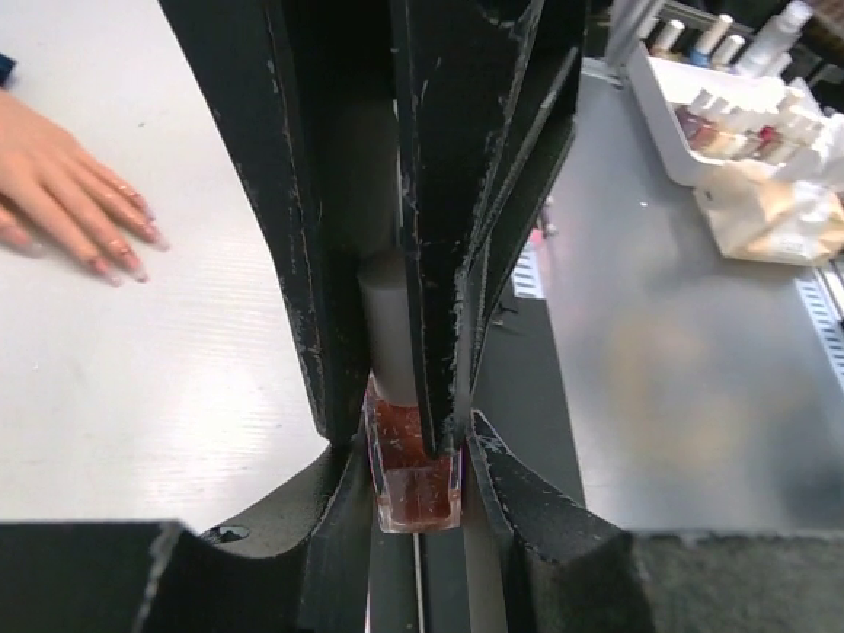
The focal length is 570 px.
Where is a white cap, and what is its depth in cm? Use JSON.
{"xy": [381, 275], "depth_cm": 10.6}
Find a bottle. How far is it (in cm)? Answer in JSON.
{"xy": [416, 486], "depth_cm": 12.5}
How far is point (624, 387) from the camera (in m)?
0.491
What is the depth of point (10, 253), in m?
0.382
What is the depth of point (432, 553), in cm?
37.5
